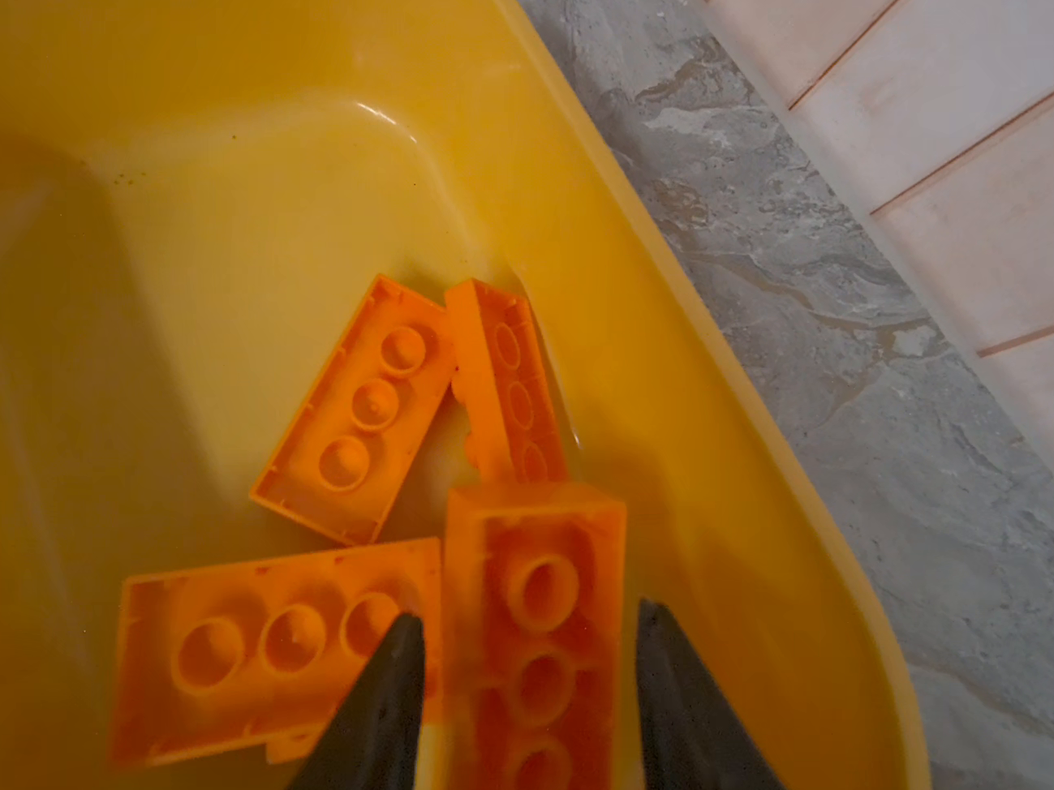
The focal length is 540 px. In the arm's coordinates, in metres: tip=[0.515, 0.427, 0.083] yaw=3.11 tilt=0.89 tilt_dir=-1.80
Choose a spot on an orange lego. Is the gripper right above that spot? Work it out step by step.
Orange lego: pixel (243, 645)
Spot straight below the gripper: (515, 640)
Offset right in the picture ≈ -0.050 m
Offset up in the picture ≈ -0.003 m
Picture right, in the arm's axes = (cos(yaw), sin(yaw)) = (cos(3.11), sin(3.11)) = (-1.000, 0.032)
Picture up, in the arm's axes = (-sin(yaw), cos(yaw)) = (-0.032, -1.000)
Move = offset right × picture right + offset up × picture up = -0.050 × (-1.000, 0.032) + (-0.003) × (-0.032, -1.000) = (0.050, 0.001) m
Target = tip + move = (0.515, 0.427) + (0.050, 0.001) = (0.565, 0.428) m
Distance to move = √(0.050² + 0.001²) = 0.050 m
Lined up (within 0.02 m)? 0.050 ≥ 0.02, so no
